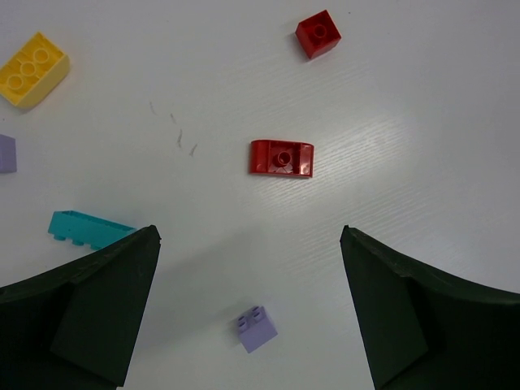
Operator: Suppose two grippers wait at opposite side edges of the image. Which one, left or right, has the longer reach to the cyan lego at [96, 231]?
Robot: right
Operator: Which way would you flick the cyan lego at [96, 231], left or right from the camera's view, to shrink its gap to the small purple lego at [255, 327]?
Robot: right
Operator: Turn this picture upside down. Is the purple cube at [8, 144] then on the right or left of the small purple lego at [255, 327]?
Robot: right
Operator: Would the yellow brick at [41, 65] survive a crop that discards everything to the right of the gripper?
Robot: yes
